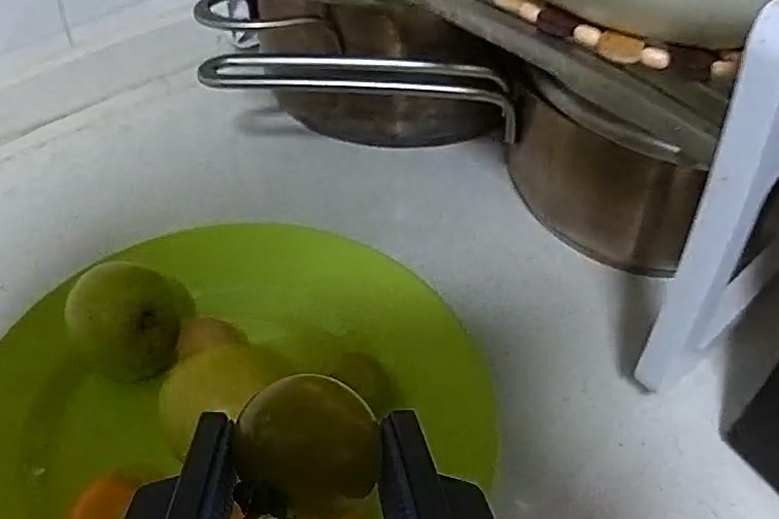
Operator: If a hand at the photo's centre retreats from the green fruit at <122, 314>, does it go left or right?
Robot: Right
Operator: Is the green plate at <41, 425>'s pixel x-coordinate greater than half the image width?
Robot: No
Operator: If the green plate at <41, 425> were nudged away from the picture's centre line, which way would it travel, right or left?
Robot: Left
Operator: Of the two sideways gaps around the green fruit at <122, 314>, is the gap to the left border the smaller one?
Robot: Yes
